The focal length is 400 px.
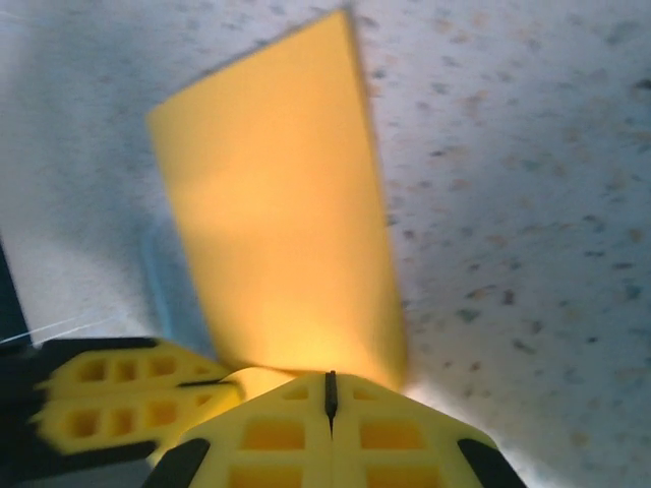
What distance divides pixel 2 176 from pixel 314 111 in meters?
0.45

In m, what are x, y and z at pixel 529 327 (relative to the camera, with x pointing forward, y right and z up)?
(0.076, 0.039, -0.015)

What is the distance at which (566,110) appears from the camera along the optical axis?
64 millimetres

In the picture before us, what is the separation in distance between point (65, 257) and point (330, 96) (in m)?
0.30

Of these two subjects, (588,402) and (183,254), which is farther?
(183,254)

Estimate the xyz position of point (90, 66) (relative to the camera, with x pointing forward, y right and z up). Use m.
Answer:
(0.187, -0.113, 0.086)

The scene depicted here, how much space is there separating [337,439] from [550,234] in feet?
0.17

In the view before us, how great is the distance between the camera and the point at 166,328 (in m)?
0.20

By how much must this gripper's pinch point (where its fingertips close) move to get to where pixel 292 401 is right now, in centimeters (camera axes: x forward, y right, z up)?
(-1.7, -0.8, 0.5)

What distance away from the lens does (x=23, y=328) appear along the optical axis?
22.15 inches

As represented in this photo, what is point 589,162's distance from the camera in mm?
63

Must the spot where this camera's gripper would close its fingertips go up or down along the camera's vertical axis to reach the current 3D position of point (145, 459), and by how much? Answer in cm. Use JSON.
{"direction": "down", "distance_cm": 3.0}

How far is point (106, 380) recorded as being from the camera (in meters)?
0.14

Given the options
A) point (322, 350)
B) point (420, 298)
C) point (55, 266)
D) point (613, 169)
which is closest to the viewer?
point (613, 169)

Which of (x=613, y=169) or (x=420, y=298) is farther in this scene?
(x=420, y=298)

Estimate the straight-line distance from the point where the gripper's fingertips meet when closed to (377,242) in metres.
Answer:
0.04

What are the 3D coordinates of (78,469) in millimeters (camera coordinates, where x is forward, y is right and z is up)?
(113, -71, -64)

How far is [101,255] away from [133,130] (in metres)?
0.11

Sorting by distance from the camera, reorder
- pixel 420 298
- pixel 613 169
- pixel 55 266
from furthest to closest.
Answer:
pixel 55 266 → pixel 420 298 → pixel 613 169

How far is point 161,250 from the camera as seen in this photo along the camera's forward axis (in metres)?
0.18

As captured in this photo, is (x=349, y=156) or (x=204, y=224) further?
(x=204, y=224)

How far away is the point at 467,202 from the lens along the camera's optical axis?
79 mm

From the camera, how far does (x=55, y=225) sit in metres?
0.30

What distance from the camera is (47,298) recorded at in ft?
1.30

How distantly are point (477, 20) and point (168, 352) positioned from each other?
0.15 meters

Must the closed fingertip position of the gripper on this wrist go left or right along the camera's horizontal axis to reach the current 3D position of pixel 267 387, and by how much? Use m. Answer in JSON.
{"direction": "left", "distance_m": 0.023}

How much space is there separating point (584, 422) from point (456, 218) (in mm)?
45
